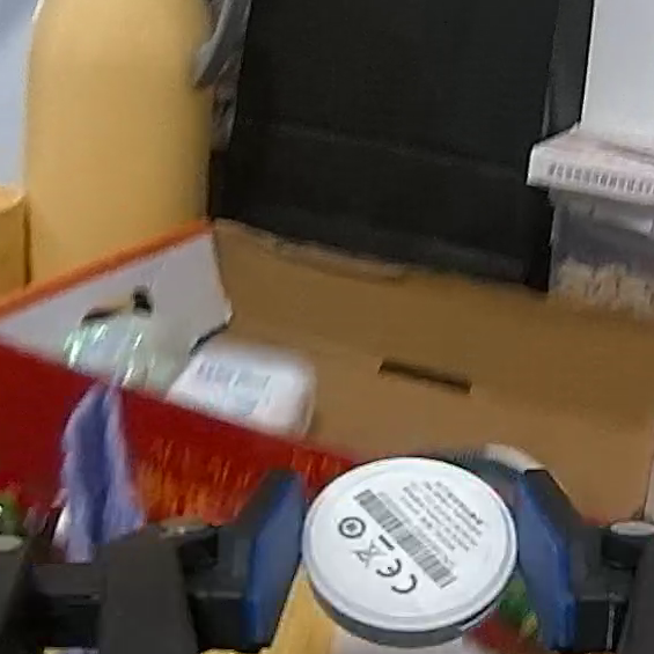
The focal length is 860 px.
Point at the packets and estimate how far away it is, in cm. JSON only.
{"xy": [245, 384], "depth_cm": 40.0}
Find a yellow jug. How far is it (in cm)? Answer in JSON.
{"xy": [118, 101], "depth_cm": 54.0}
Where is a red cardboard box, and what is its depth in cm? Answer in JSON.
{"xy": [361, 379], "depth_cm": 52.8}
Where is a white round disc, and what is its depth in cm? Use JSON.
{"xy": [410, 549], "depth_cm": 13.4}
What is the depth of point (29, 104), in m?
0.558
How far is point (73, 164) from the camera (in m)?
0.549
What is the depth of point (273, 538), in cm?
11.4
